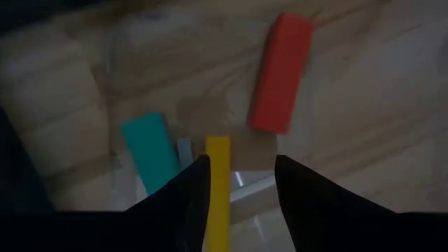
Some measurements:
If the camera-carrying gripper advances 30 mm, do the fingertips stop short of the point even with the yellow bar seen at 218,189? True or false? false
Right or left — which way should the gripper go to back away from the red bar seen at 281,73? left
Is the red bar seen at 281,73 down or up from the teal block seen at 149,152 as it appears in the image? up
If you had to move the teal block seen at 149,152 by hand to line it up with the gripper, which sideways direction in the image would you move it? right
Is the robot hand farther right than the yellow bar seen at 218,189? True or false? true
